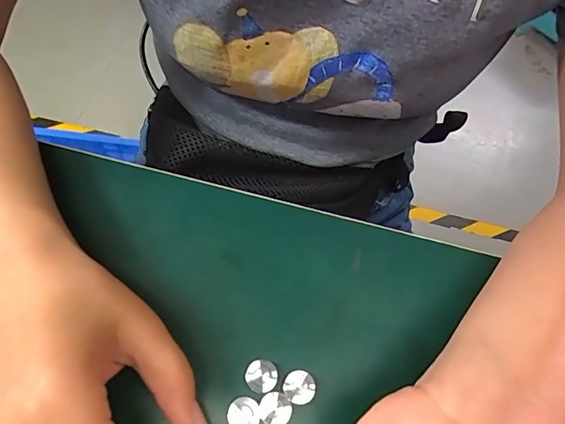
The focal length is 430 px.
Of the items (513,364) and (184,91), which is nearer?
(513,364)

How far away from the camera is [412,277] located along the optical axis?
0.775ft

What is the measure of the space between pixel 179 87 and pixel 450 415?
12.57 inches

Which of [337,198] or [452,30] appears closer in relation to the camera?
[452,30]

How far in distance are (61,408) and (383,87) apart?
229 mm

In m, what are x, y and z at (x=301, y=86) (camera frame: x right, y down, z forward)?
(0.012, -0.079, 0.270)

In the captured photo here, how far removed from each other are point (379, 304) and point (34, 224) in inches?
6.89

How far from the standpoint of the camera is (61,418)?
0.483 ft

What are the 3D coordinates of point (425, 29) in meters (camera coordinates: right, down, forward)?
(0.074, -0.095, 0.224)

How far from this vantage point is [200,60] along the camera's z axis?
0.890 feet

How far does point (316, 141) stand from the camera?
1.133 feet

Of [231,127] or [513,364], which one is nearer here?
[513,364]

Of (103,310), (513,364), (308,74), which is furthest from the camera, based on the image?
(308,74)

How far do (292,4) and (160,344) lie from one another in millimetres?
184

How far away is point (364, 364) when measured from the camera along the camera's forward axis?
218mm

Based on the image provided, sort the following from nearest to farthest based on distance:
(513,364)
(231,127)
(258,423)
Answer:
1. (513,364)
2. (258,423)
3. (231,127)

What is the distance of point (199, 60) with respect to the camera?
0.271m

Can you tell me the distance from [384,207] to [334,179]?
0.099 m

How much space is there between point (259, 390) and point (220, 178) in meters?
0.183

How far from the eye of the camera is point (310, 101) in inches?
11.28

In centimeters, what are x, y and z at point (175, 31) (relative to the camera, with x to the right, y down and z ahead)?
(-6.5, -10.8, 25.9)

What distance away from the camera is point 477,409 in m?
0.147

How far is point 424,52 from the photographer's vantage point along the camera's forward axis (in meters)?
0.235
